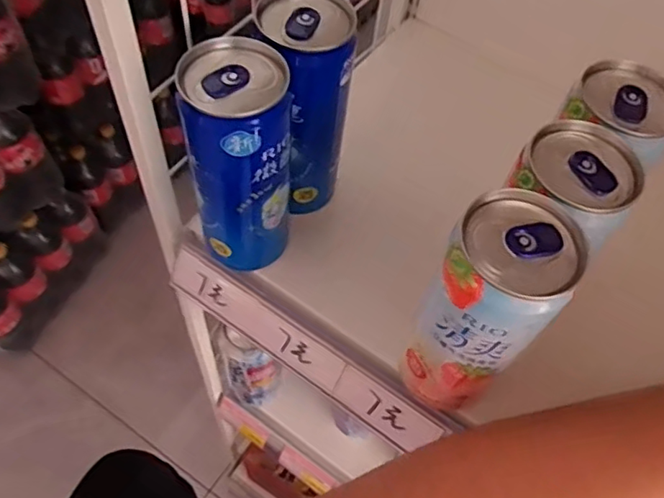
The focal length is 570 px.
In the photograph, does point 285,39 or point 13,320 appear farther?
point 13,320

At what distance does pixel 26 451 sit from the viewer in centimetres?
115.3

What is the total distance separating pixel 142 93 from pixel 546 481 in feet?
0.88

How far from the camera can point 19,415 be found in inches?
44.58

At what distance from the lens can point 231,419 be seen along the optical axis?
2.342ft

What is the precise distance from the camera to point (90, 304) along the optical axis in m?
1.25

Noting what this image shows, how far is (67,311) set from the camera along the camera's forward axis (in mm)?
1237

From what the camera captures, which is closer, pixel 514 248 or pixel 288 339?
pixel 514 248

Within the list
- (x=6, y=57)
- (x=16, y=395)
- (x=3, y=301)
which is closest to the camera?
(x=6, y=57)

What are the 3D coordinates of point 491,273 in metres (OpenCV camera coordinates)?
(0.064, 0.010, 0.231)

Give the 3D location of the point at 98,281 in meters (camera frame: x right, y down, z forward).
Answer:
(-0.513, 0.070, 1.258)

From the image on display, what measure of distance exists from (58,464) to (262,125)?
1181mm

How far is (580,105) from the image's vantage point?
11.37 inches

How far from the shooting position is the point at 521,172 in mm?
263

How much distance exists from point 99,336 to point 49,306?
120 mm

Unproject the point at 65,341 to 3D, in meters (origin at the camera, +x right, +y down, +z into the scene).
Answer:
(-0.566, 0.197, 1.220)

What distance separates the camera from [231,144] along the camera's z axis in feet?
0.89

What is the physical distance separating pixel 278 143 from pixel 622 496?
0.757 feet

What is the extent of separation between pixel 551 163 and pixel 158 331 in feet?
3.73

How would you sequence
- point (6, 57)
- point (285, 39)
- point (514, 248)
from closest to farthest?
point (514, 248) < point (285, 39) < point (6, 57)

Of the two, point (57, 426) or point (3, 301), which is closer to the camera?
point (3, 301)

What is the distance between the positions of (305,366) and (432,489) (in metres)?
0.15

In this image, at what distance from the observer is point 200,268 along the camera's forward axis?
398mm
